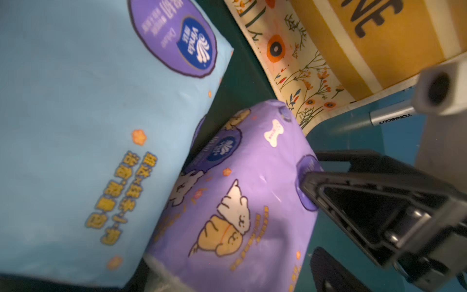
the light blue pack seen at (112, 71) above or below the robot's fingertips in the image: Above
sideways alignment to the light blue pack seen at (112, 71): Left: 4 cm
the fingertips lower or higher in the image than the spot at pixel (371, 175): Lower
